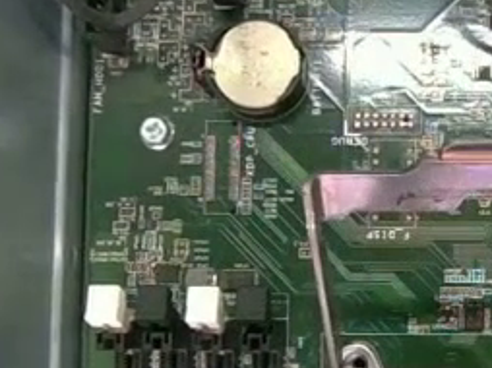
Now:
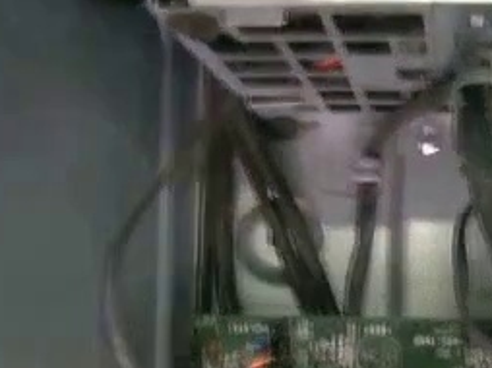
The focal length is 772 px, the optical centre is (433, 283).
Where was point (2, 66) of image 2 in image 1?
out of view
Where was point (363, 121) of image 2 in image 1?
out of view
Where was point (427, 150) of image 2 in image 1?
out of view
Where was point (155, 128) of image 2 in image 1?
out of view
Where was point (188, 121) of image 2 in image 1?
out of view
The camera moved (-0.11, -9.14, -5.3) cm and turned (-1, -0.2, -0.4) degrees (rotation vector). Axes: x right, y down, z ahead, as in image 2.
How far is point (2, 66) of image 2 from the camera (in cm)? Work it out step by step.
Match in image 1: out of view, so can't triangulate
Depth ≈ 13.8 cm
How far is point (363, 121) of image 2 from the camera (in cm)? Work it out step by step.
Match in image 1: out of view, so can't triangulate
Depth ≈ 23.9 cm
